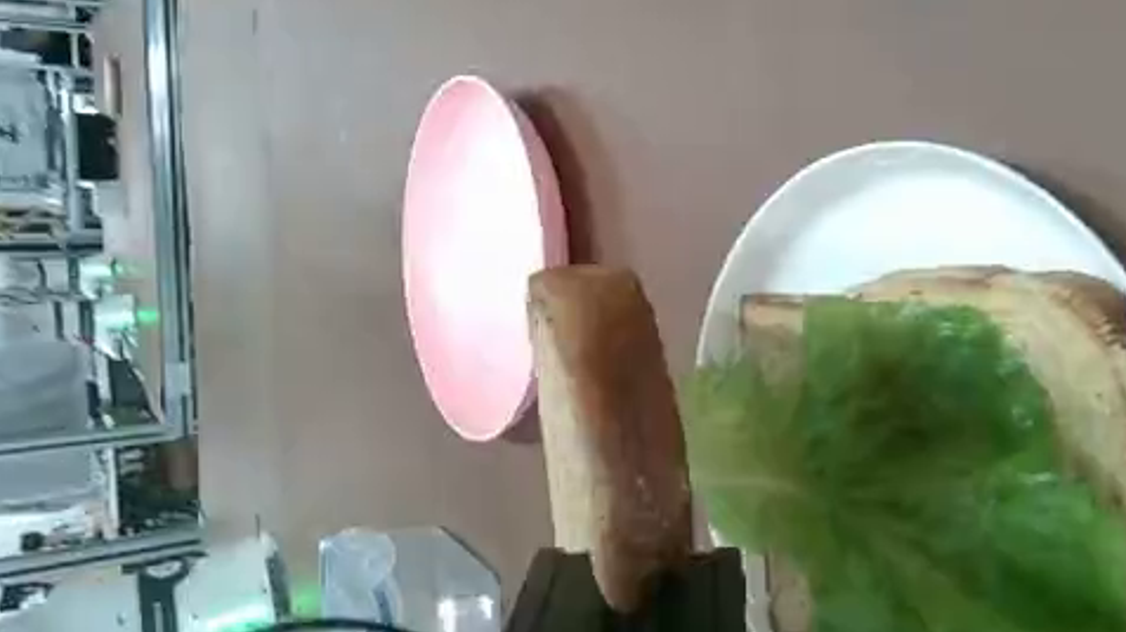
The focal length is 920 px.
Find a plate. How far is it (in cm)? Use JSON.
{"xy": [482, 213], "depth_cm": 52.3}
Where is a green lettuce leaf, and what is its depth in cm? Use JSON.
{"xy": [891, 461], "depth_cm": 23.4}
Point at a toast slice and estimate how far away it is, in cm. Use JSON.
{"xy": [1070, 324], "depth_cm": 20.9}
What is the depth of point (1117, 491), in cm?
19.9
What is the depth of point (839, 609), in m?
0.236
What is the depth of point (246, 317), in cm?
122.8
